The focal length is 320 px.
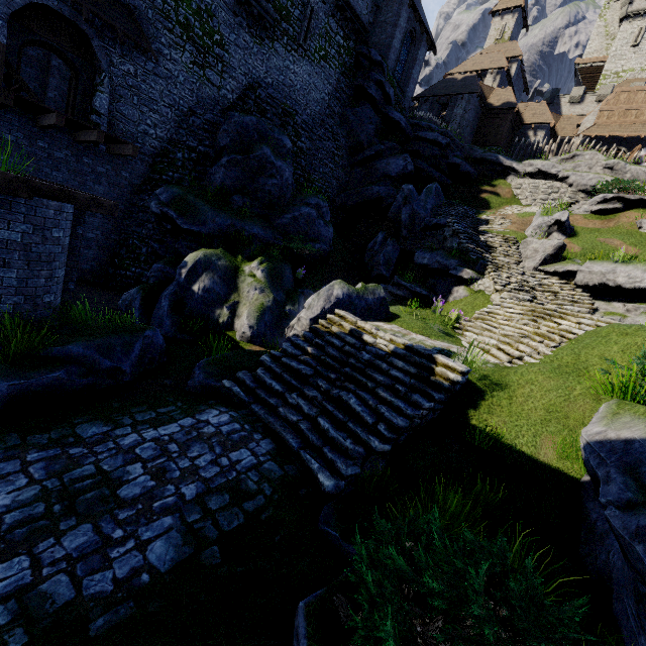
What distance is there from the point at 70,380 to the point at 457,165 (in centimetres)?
3008

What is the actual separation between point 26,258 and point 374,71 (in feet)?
85.5

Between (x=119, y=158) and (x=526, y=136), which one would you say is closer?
(x=119, y=158)

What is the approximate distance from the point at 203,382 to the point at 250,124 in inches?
589

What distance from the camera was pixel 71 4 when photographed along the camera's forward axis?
12289mm

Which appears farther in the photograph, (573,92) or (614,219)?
(573,92)

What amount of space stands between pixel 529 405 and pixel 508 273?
9996 millimetres

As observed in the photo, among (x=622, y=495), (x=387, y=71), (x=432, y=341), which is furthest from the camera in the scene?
(x=387, y=71)

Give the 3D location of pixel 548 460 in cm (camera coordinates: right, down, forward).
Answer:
(417, 255, 597)

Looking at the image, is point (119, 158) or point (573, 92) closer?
point (119, 158)

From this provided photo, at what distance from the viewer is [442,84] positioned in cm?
3475

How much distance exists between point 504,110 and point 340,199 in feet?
73.2

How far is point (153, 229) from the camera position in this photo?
15.8m

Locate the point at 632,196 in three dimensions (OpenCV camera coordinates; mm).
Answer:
(17630, -7219, 18406)

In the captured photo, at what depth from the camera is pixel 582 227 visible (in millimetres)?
18656

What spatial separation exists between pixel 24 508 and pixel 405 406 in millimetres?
5708

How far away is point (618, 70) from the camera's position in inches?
1780

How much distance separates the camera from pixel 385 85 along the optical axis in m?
24.0

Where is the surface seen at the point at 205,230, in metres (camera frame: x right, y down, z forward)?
(-4.98, -3.91, 13.69)

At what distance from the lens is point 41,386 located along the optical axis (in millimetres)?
5570

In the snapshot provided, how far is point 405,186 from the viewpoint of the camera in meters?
22.6

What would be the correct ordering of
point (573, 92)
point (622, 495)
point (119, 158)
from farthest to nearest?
point (573, 92) > point (119, 158) > point (622, 495)

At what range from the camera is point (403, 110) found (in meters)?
28.7
